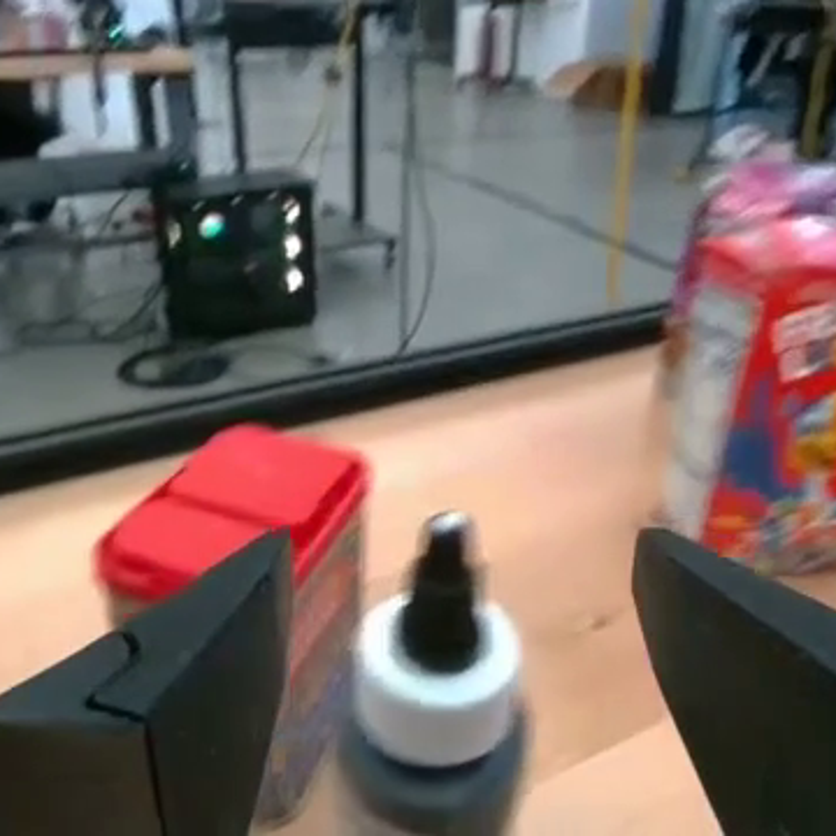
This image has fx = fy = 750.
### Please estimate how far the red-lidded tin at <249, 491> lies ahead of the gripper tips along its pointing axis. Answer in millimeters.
72 millimeters

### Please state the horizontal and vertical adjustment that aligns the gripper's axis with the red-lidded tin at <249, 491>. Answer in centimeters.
Left by 4.5 centimeters, then down by 2.3 centimeters

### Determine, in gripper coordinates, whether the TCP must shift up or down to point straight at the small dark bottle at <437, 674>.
Down

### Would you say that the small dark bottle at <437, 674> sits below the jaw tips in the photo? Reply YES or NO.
YES

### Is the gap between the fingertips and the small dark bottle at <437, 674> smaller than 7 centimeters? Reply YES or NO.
YES

